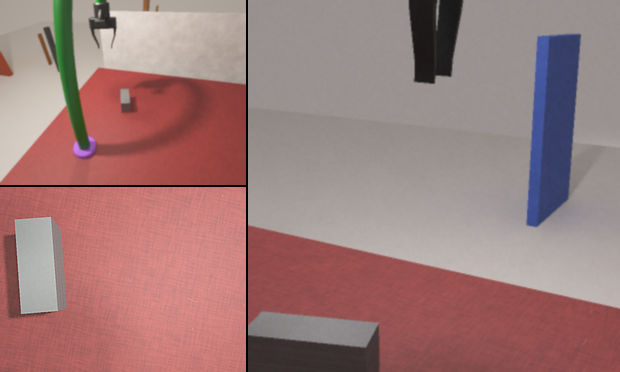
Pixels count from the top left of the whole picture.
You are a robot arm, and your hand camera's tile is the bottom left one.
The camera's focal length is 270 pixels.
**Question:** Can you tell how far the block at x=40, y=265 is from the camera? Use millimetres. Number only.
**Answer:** 323

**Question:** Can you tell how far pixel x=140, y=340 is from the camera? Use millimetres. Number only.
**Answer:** 390

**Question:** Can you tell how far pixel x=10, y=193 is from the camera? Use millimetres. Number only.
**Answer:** 393

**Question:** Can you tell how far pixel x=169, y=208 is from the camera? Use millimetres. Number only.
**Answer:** 402

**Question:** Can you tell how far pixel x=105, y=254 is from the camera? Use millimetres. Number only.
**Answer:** 394

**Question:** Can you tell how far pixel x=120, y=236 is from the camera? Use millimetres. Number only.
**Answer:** 397

